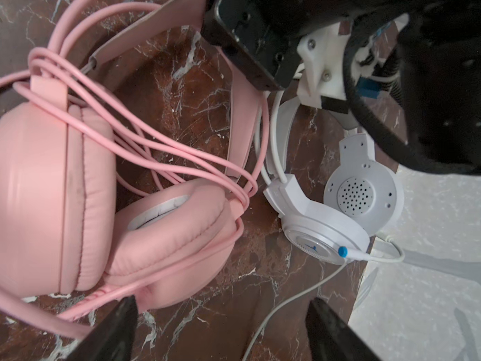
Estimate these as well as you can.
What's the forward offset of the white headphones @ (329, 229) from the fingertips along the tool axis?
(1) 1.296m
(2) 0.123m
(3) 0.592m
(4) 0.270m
2
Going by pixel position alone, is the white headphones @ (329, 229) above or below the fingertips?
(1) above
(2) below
1
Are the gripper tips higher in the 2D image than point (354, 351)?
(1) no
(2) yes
2
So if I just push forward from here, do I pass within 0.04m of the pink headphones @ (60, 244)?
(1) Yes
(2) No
2
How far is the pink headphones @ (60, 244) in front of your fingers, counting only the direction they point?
0.017m
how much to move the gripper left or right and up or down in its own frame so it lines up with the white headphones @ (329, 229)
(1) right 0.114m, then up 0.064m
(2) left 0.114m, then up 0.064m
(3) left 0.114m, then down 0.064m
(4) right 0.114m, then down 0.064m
4
